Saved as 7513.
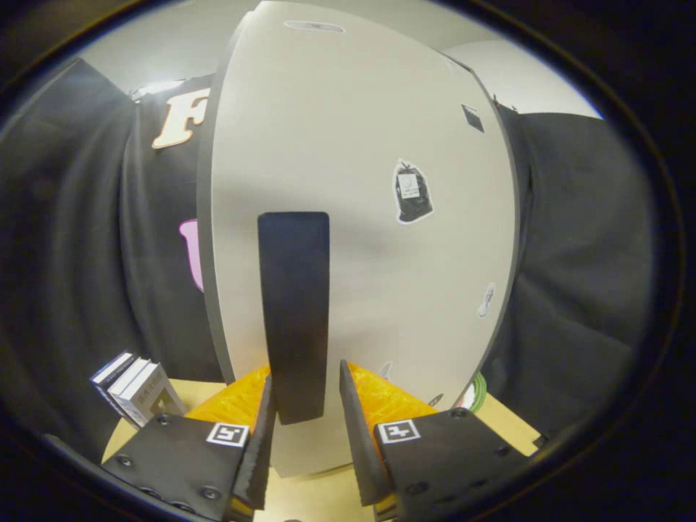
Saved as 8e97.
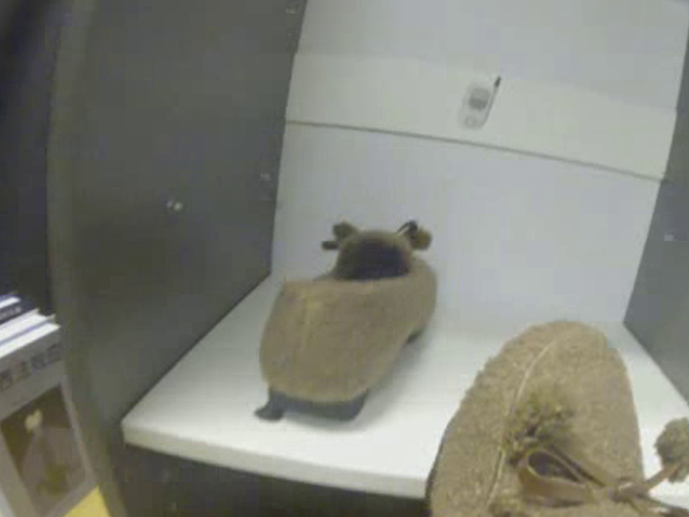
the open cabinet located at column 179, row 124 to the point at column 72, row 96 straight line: 99 mm.
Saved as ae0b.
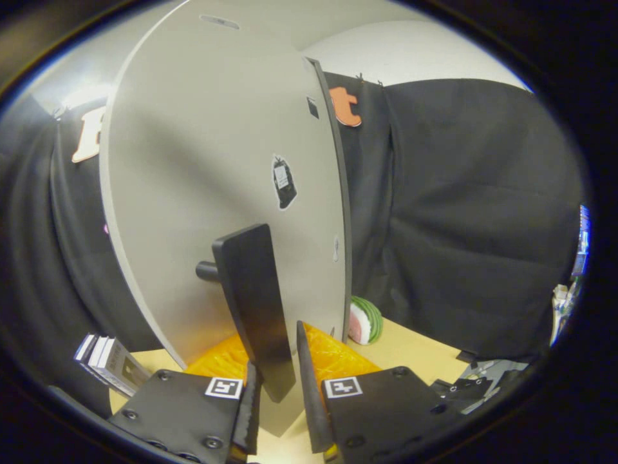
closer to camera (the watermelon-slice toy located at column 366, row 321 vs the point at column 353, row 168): The watermelon-slice toy located at column 366, row 321.
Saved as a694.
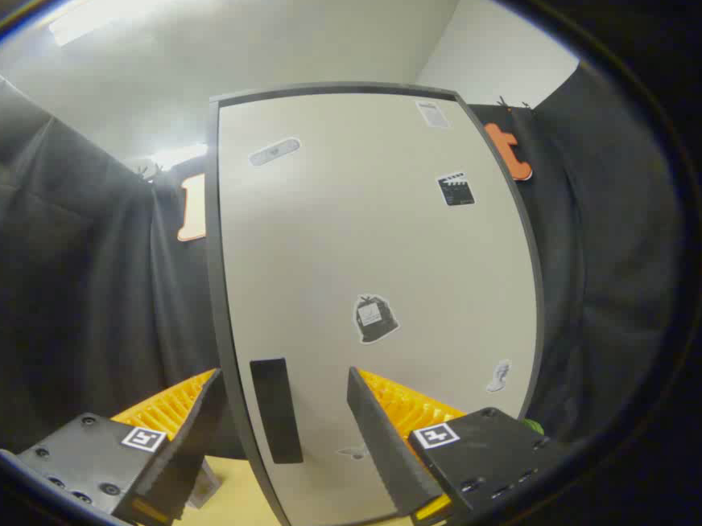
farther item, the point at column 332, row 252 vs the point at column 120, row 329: The point at column 120, row 329.
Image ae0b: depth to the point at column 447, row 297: 882 mm.
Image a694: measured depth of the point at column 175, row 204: 866 mm.
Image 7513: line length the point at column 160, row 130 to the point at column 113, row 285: 625 mm.
